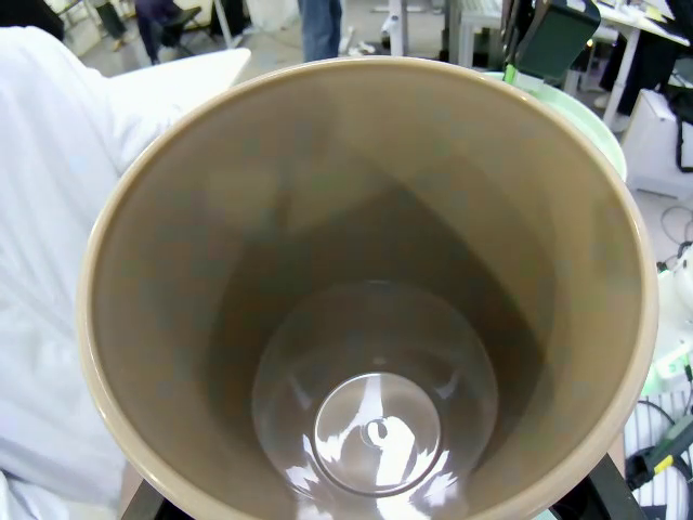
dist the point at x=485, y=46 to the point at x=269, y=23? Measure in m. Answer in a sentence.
distance from the point at x=485, y=46 to the point at x=269, y=23 is roughly 2.10 m

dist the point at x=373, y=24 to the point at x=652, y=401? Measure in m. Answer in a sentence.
distance from the point at x=373, y=24 to the point at x=652, y=401 is roughly 3.30 m

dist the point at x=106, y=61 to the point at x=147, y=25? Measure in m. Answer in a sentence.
distance from the point at x=106, y=61 to the point at x=147, y=25 is roughly 1.22 m

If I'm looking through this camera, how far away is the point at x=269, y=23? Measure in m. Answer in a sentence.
By my estimate, the point at x=269, y=23 is 3.11 m from the camera.

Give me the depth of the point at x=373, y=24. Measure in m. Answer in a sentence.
The distance between the lens and the point at x=373, y=24 is 2.88 m.

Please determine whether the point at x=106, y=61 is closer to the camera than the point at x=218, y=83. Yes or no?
No

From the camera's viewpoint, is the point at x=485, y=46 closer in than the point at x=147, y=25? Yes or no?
Yes

